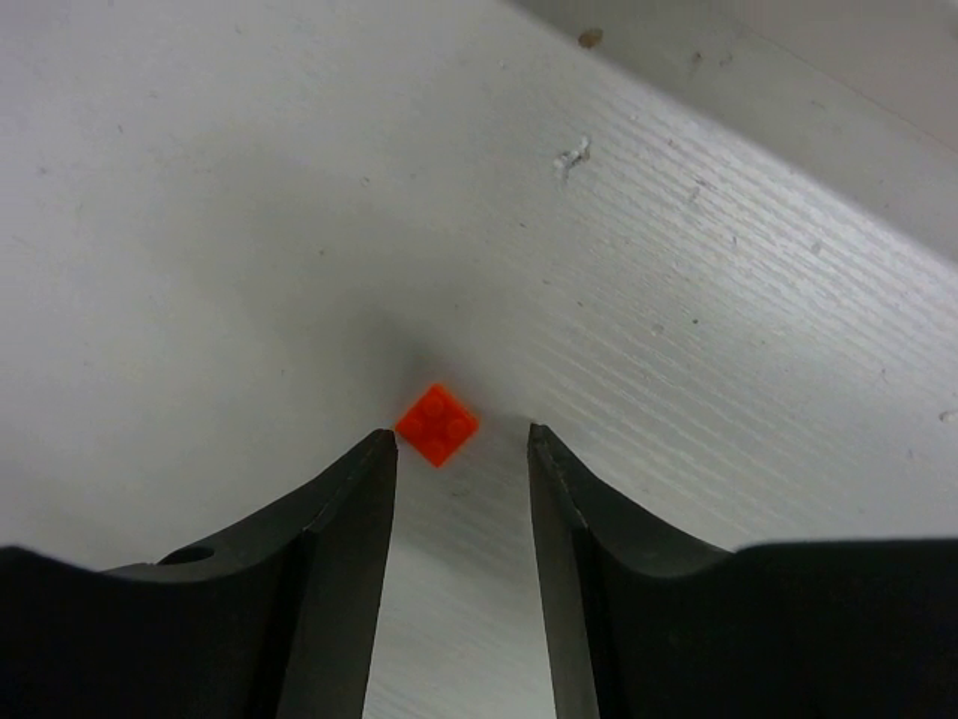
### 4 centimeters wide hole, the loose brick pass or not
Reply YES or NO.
YES

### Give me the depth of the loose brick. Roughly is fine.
15 centimeters

